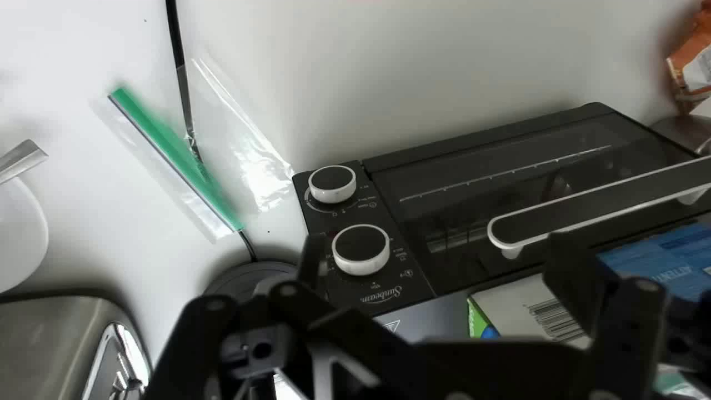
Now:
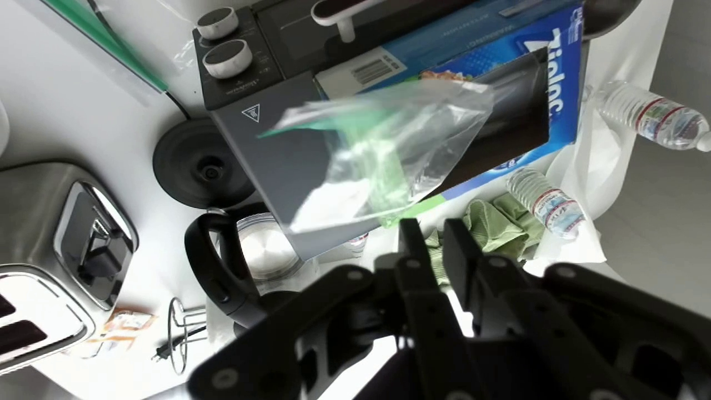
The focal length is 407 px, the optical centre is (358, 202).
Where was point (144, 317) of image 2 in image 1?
out of view
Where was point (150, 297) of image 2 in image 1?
out of view
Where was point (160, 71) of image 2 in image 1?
[238, 207]
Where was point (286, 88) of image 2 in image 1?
[435, 305]
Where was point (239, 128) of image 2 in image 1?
hidden
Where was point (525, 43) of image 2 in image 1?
out of view
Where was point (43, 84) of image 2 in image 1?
[103, 207]
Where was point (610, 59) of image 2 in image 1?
hidden
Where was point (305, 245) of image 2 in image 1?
out of view
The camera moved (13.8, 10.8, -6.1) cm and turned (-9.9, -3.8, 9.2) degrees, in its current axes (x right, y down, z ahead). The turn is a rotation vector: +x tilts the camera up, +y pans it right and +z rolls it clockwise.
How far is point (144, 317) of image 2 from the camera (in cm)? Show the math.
Same point in image 1: out of view, so can't triangulate
Depth by eye ≈ 69.3 cm
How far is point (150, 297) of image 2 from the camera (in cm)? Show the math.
Same point in image 1: out of view, so can't triangulate
Depth by eye ≈ 67.9 cm
